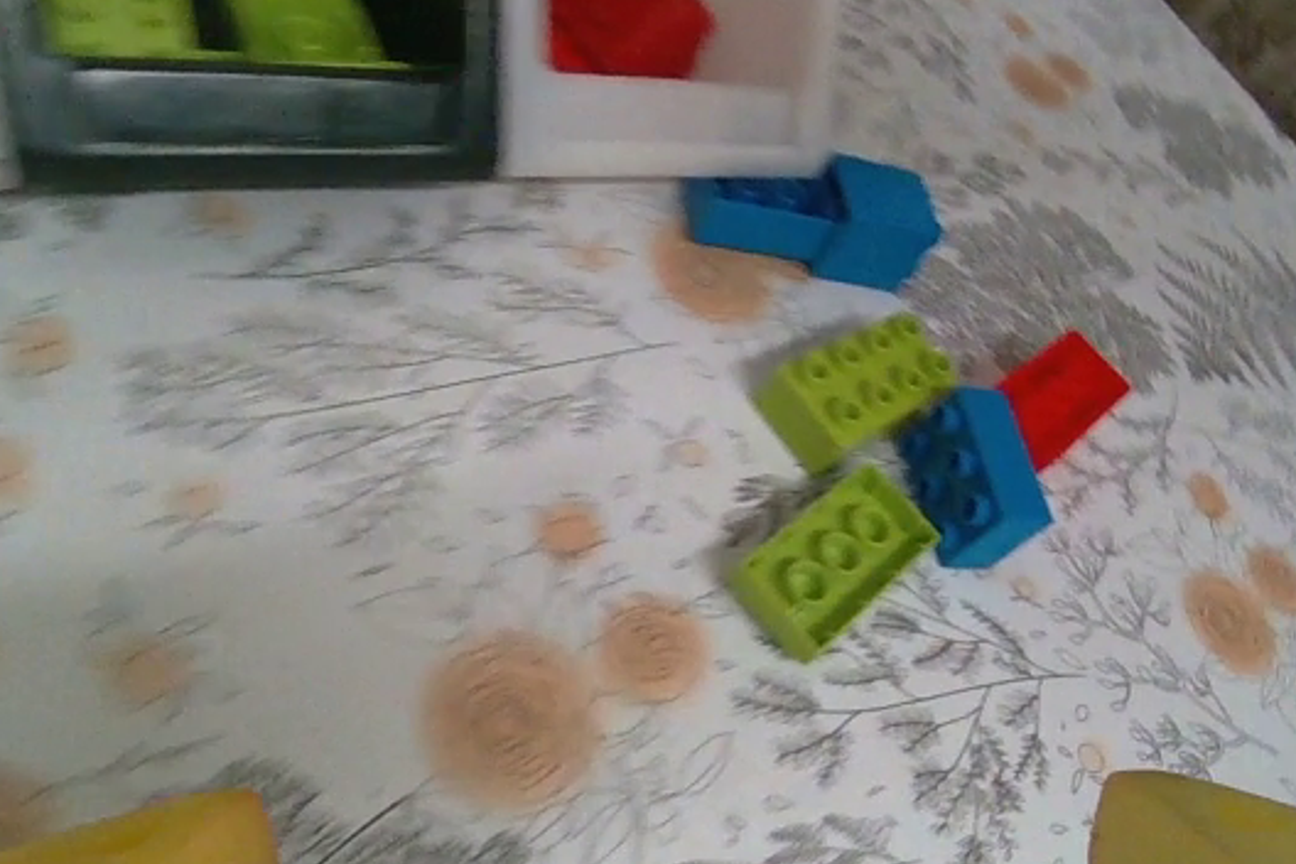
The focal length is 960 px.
If a robot told to pick up whichever of the green brick at x=857, y=386 or the red brick at x=1066, y=396 is on the left grabbed the wrong one, which did it grab? The red brick
If an object sitting exactly at the photo's centre swapped places with the red brick at x=1066, y=396, which way would that object move, right or left? Right
Which side of the photo is the green brick at x=857, y=386 on, left or right? Right
